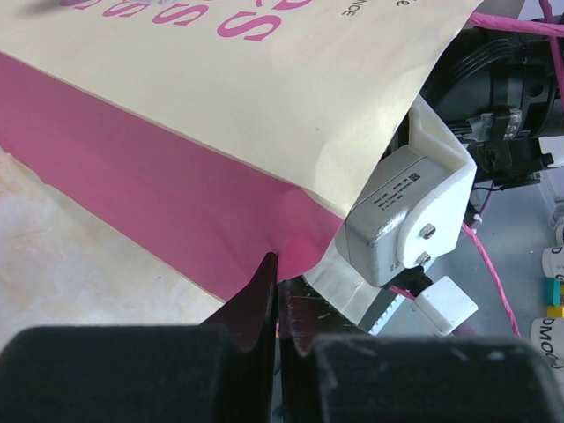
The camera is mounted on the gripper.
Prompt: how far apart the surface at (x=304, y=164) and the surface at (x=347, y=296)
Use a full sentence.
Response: The distance from the surface at (x=304, y=164) to the surface at (x=347, y=296) is 355 millimeters.

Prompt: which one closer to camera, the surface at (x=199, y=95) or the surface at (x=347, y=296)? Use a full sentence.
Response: Out of the surface at (x=199, y=95) and the surface at (x=347, y=296), closest to the camera is the surface at (x=199, y=95).

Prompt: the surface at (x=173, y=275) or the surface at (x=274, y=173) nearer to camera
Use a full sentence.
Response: Looking at the surface at (x=173, y=275) and the surface at (x=274, y=173), what sits nearer the lens is the surface at (x=274, y=173).

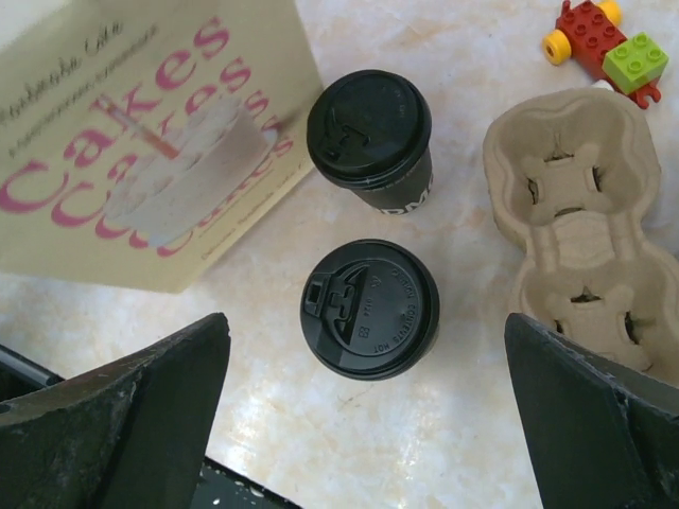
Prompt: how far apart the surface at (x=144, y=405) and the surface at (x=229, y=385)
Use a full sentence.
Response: The distance from the surface at (x=144, y=405) to the surface at (x=229, y=385) is 356 millimeters.

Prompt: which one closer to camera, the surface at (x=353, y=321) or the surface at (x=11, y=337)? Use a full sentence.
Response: Out of the surface at (x=353, y=321) and the surface at (x=11, y=337), closest to the camera is the surface at (x=353, y=321).

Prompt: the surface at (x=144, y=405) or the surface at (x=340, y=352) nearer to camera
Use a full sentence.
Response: Looking at the surface at (x=144, y=405) and the surface at (x=340, y=352), what sits nearer the lens is the surface at (x=144, y=405).

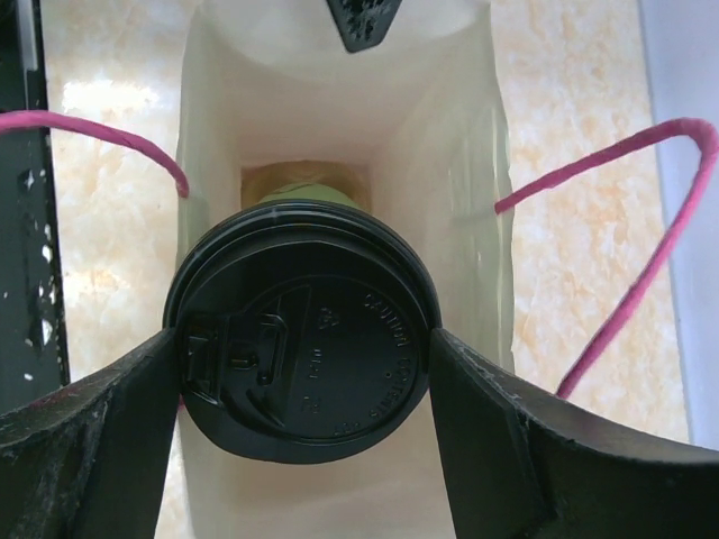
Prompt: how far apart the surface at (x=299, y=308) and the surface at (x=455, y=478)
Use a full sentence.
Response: The distance from the surface at (x=299, y=308) to the surface at (x=455, y=478) is 60 millimeters.

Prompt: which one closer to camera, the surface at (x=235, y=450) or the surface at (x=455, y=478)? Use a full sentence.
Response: Out of the surface at (x=235, y=450) and the surface at (x=455, y=478), closest to the camera is the surface at (x=455, y=478).

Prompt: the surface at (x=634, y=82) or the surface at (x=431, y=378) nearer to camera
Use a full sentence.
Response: Looking at the surface at (x=634, y=82) and the surface at (x=431, y=378), what sits nearer the lens is the surface at (x=431, y=378).

